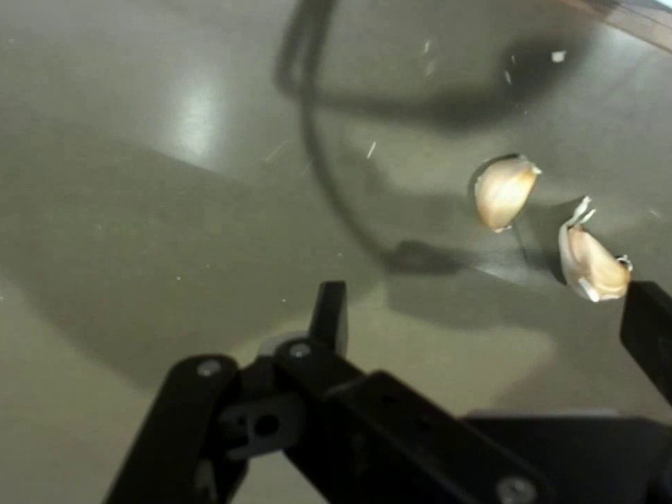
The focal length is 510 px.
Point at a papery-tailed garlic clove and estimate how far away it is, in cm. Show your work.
Position in the image: (598, 267)
Endpoints: (565, 221), (615, 299)
Size in pixels = sqrt((615 - 565)**2 + (299 - 221)**2) = 93 px
Real size ~ 3.9 cm
Distance = focal length * real size / size in pixels = 510 * 3.9 / 93 = 21.4 cm
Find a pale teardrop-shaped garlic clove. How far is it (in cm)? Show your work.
Position in the image: (505, 192)
Endpoints: (481, 218), (525, 159)
Size in pixels = sqrt((525 - 481)**2 + (218 - 159)**2) = 74 px
Real size ~ 2.8 cm
Distance = focal length * real size / size in pixels = 510 * 2.8 / 74 = 19.3 cm
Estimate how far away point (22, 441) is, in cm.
28.4
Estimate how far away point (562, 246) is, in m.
0.208
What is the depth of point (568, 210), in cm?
20.5
